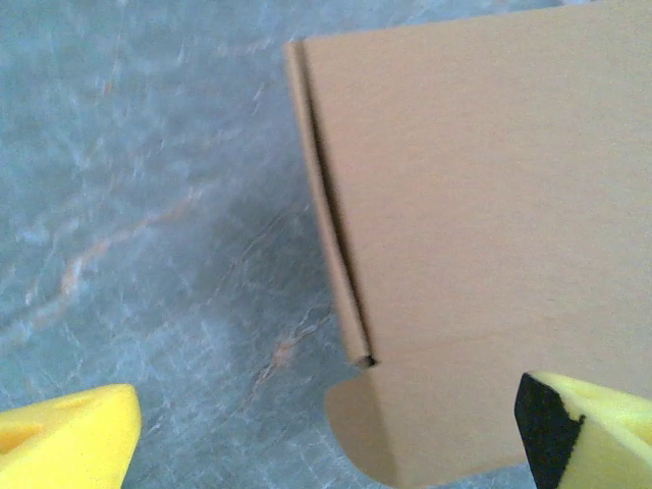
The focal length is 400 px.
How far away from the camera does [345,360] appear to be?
0.775 ft

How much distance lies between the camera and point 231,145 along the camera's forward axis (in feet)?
0.851

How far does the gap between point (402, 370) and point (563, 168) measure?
0.107 metres

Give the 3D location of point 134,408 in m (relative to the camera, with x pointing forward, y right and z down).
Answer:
(0.093, -0.043, 0.038)

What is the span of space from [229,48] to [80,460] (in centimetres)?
28.3

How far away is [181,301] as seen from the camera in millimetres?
212

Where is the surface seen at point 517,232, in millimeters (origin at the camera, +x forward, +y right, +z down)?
(155, 76, -5)

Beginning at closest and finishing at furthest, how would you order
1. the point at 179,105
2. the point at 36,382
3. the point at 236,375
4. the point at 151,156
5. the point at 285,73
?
the point at 36,382 → the point at 236,375 → the point at 151,156 → the point at 179,105 → the point at 285,73

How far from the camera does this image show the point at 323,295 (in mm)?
246

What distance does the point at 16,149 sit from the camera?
20.6cm

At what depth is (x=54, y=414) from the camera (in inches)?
2.91

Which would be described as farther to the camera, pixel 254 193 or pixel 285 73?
pixel 285 73

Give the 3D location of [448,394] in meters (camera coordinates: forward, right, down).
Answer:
(0.136, 0.043, 0.051)

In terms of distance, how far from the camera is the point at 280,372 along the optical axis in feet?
0.718

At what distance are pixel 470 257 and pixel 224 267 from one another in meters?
0.135

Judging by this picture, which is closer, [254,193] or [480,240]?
[480,240]

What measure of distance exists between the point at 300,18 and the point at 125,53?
14.8cm

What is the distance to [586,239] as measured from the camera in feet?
0.510

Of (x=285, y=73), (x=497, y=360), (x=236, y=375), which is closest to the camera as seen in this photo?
(x=497, y=360)

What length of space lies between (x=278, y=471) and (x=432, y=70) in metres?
0.204

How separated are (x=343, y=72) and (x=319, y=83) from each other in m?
0.012

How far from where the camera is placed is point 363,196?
15.6 cm

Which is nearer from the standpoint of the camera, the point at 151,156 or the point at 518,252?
the point at 518,252
